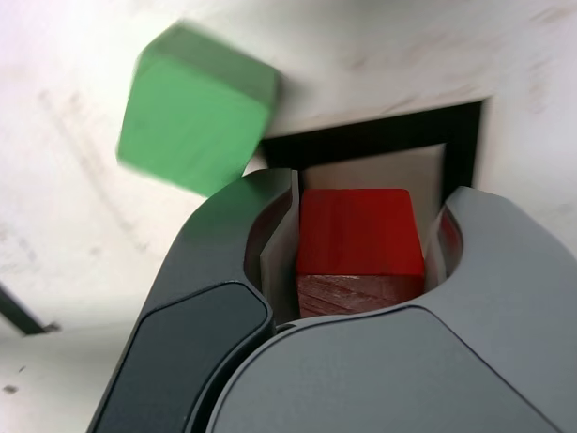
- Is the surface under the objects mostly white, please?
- Yes, it is.
- Of the green cube seen at (196, 110) and the spot at (524, 288), which sits deeper in the scene?
- The green cube seen at (196, 110)
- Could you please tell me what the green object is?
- It is a green cube-shaped block.
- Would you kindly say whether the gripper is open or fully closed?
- The gripper is partly open, with a red block between its fingers.
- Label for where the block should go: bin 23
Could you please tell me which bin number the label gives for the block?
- Bin 23.
- Which of the spot at (89, 270) or the spot at (489, 375) is the shorter distance from the camera?
- The spot at (489, 375)
